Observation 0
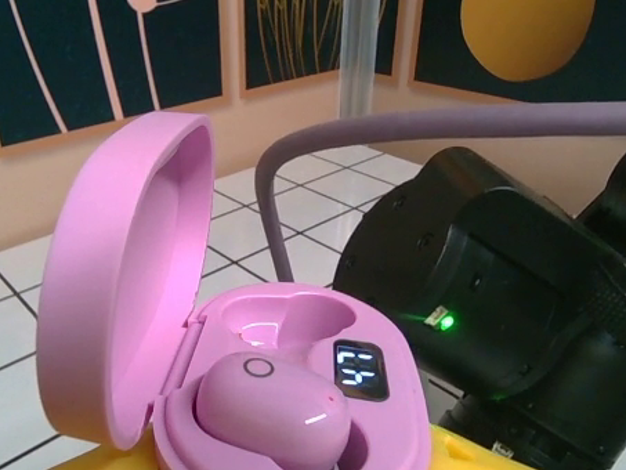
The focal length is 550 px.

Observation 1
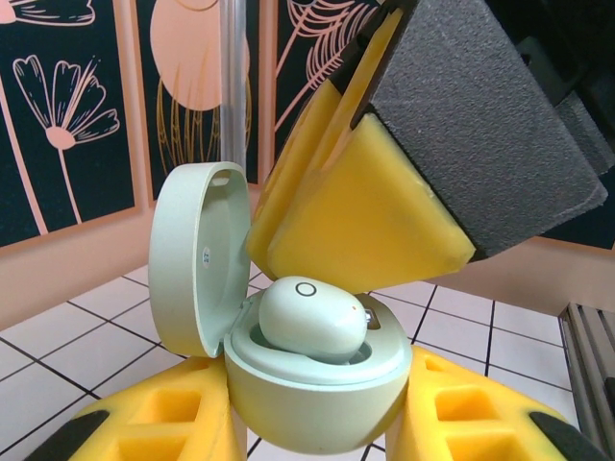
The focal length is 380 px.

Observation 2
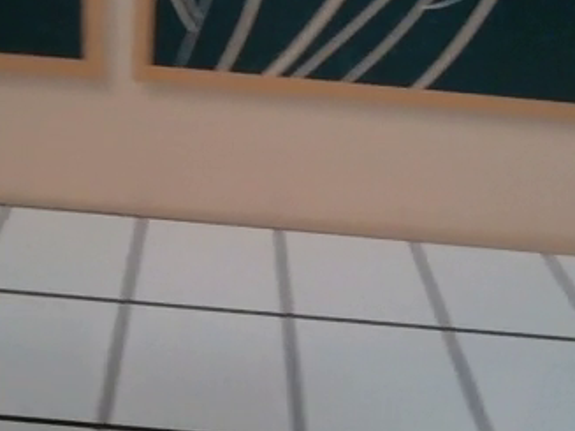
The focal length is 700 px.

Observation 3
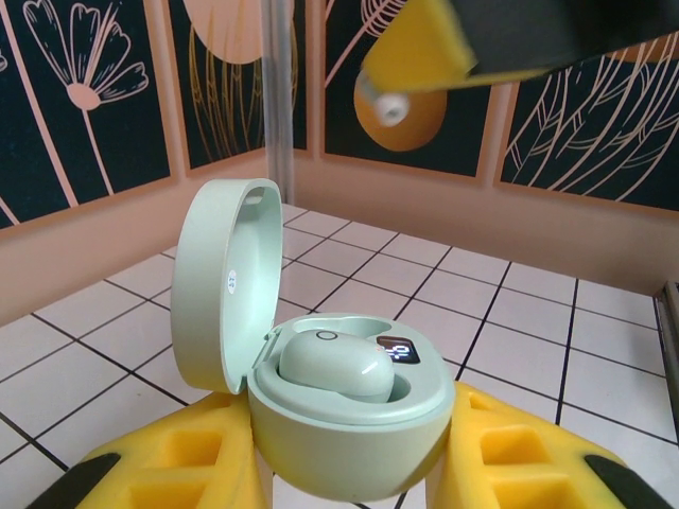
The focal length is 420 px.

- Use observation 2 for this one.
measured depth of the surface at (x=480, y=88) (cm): 48.0
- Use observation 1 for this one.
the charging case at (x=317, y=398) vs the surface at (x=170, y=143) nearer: charging case at (x=317, y=398)
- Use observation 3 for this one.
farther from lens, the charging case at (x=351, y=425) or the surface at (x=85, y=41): surface at (x=85, y=41)
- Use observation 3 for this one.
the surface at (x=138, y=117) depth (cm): 61.0
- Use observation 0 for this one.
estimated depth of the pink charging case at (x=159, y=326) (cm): 9.3
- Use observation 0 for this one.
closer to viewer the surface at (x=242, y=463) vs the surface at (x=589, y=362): surface at (x=242, y=463)
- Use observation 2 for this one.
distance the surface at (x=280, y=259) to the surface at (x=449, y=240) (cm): 13.7
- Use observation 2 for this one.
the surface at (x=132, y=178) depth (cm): 49.1
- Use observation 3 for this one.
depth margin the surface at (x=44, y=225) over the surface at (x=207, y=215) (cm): 46.5
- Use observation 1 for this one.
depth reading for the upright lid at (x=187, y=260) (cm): 7.5
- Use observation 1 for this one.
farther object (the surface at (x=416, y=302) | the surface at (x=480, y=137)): surface at (x=416, y=302)
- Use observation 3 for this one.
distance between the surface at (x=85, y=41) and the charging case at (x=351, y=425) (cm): 62.8
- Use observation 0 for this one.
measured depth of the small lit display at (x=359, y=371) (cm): 8.7
